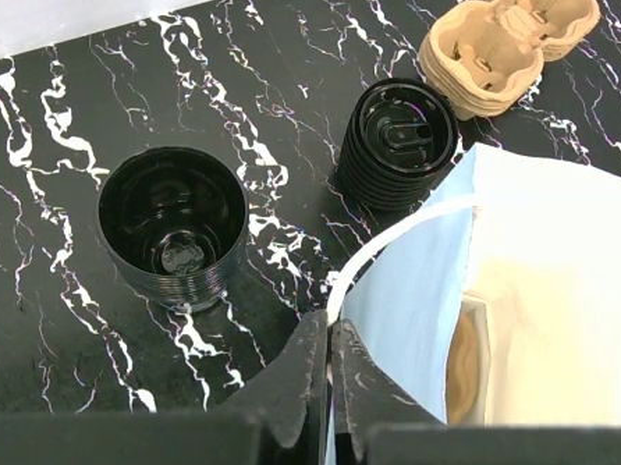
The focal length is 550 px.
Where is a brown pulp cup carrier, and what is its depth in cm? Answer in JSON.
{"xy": [485, 50], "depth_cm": 55.7}
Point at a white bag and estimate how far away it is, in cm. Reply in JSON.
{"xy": [599, 283], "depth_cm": 27.2}
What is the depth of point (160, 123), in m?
0.50
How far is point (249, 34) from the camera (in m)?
0.55
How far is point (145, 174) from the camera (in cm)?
34.8
